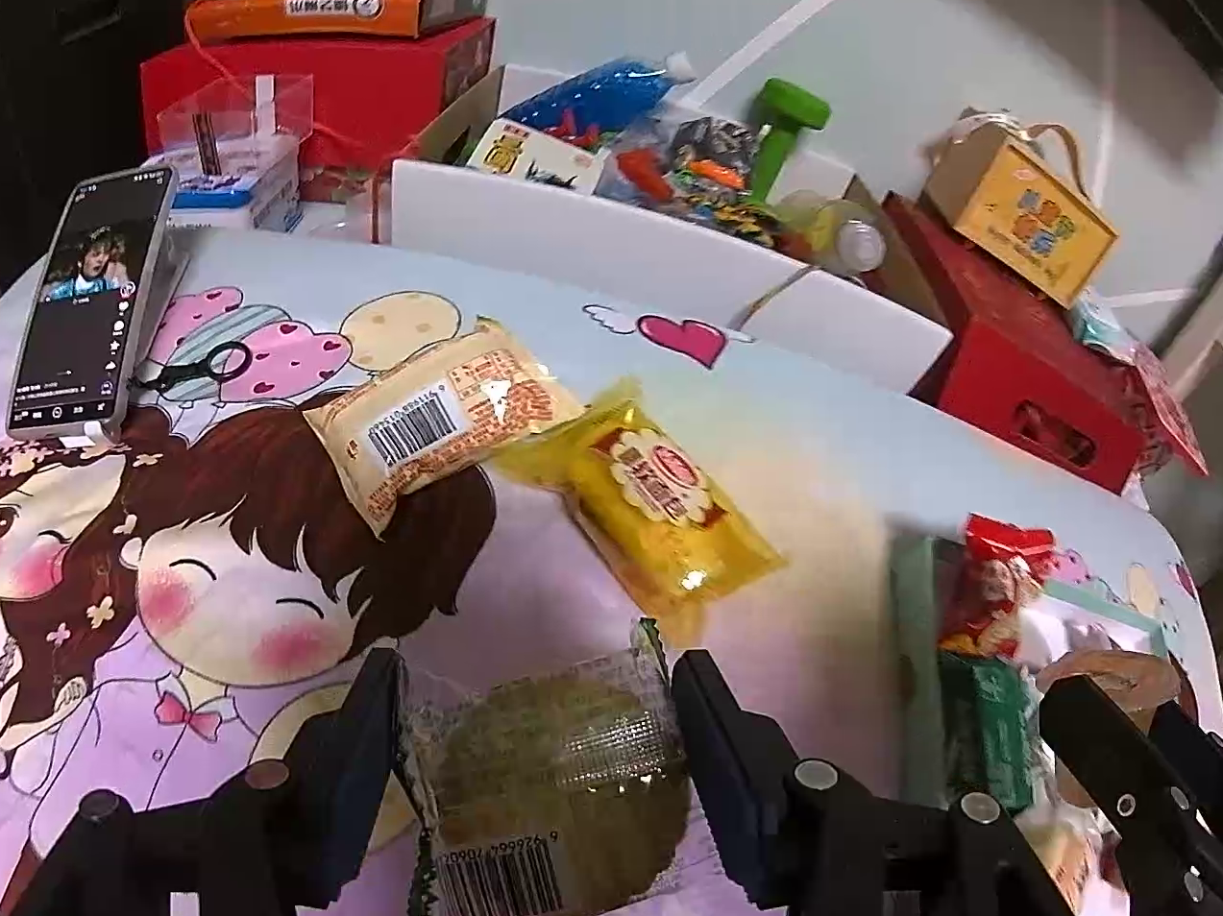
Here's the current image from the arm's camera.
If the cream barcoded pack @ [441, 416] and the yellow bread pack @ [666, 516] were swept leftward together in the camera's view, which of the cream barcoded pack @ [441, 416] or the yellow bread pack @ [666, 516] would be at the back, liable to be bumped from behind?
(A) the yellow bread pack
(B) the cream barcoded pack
(A)
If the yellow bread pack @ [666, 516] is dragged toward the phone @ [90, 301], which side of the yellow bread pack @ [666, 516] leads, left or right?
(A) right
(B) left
(B)
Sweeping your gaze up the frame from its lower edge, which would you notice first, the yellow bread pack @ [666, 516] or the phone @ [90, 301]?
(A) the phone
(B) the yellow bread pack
(B)
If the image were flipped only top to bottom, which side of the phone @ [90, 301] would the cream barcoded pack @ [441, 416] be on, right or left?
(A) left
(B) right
(B)
